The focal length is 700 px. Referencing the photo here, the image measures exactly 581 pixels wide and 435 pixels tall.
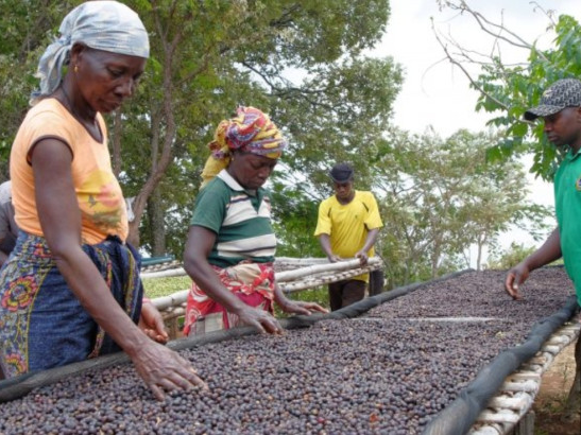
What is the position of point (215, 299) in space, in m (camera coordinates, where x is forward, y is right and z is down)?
(2.46, -0.26, 0.29)

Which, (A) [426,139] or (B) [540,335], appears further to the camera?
(A) [426,139]

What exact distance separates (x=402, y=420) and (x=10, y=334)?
975 millimetres

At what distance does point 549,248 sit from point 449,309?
596 millimetres

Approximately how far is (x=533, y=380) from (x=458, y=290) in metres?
2.58

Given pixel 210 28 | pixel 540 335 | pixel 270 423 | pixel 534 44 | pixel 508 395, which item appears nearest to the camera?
pixel 270 423

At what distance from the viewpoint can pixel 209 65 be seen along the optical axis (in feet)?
28.9

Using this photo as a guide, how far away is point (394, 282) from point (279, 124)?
11.8ft

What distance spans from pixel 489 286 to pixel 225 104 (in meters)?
6.00

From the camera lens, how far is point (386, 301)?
394 cm

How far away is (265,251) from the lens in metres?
2.69

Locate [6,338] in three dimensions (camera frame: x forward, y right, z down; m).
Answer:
(1.77, -0.70, 0.30)

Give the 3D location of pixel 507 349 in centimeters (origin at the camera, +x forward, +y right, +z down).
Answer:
(228, 71, 43)

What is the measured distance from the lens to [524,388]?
6.16ft

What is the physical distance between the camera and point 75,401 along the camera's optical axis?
162 centimetres

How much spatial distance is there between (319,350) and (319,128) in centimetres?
1073

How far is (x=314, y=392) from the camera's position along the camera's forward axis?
1.71 meters

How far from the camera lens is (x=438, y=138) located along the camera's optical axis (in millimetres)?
11776

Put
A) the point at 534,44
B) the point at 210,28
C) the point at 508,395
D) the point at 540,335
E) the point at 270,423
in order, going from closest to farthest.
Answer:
the point at 270,423 < the point at 508,395 < the point at 540,335 < the point at 534,44 < the point at 210,28

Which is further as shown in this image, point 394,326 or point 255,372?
point 394,326

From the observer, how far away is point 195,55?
30.2 ft

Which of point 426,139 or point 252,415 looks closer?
point 252,415

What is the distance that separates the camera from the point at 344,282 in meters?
6.04
